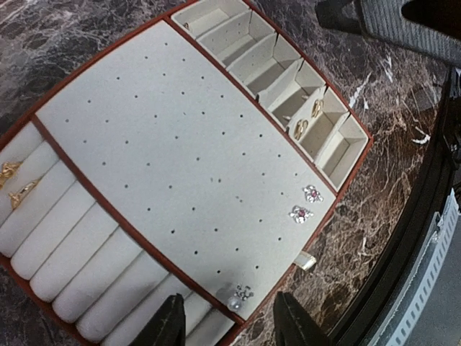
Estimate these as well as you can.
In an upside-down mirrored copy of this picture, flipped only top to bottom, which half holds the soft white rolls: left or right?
left
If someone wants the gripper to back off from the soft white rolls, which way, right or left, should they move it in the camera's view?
right
